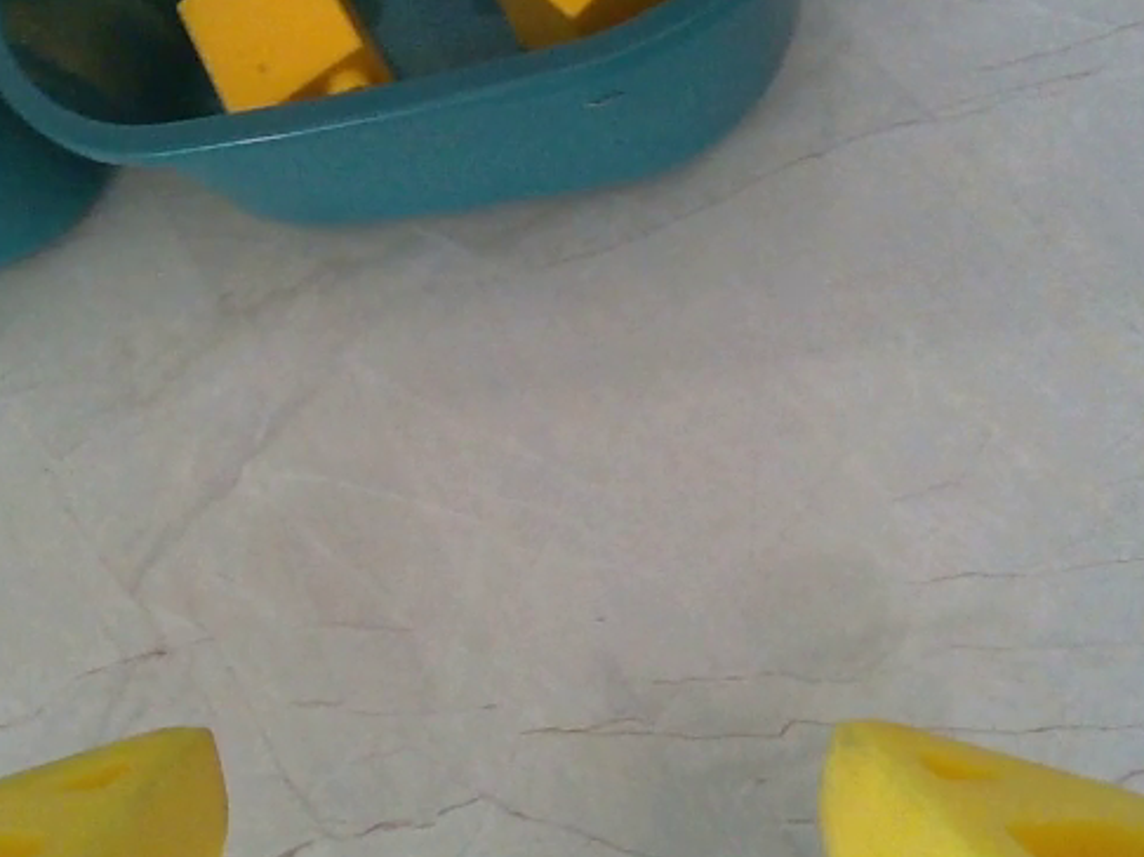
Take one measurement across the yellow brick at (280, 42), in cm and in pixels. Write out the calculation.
Actual span ~ 3.1 cm
Edges: (216, 85), (339, 3)
Span in the image = sqrt((339 - 216)**2 + (85 - 3)**2) = 148 px
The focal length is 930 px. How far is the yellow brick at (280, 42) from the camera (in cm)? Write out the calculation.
Distance from the camera = focal length * actual span / span in the image = 930 * 3.1 / 148 = 19.5 cm
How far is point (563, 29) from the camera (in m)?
0.174
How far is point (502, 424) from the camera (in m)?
0.198
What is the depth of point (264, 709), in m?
0.201
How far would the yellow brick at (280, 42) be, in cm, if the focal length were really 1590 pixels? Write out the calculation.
Distance from the camera = focal length * actual span / span in the image = 1590 * 3.1 / 148 = 33.3 cm
